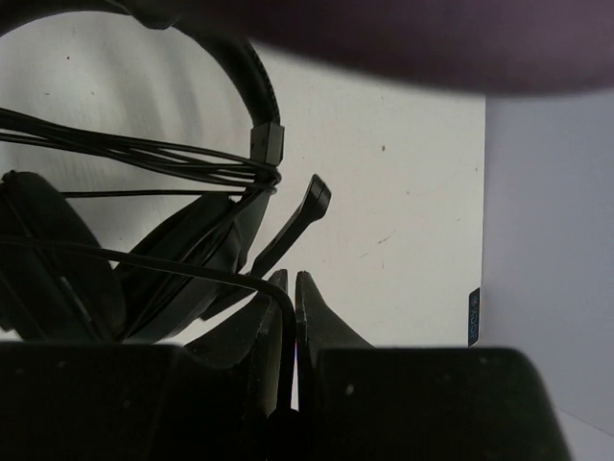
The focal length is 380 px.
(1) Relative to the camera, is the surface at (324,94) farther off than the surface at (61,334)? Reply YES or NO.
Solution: YES
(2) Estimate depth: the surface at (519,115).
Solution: approximately 52 cm
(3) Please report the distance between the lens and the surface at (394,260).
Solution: approximately 49 cm
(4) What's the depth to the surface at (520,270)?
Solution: approximately 59 cm
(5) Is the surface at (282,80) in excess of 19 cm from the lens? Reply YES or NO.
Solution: YES
